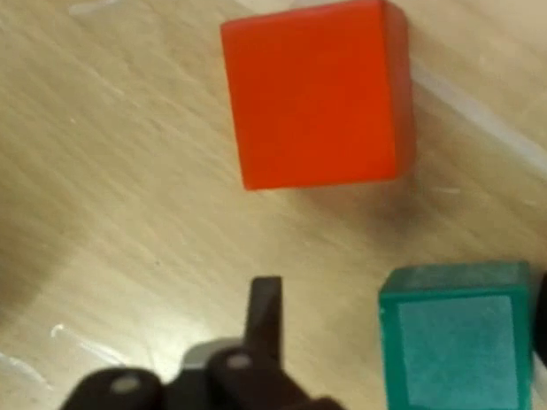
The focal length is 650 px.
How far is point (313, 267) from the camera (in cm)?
19.8
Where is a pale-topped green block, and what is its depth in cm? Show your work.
Pixel: (458, 353)
Edge pixels: (381, 337), (532, 339)
Apparent size = √((532 - 381)² + (339 - 337)²) = 151 px
Physical size ≈ 3.6 cm
Depth = focal length × physical size / apparent size = 650 × 3.6 / 151 = 15.5 cm
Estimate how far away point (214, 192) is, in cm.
20.3
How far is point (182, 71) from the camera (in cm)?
19.7
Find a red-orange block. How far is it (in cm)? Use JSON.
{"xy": [319, 96], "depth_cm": 15.2}
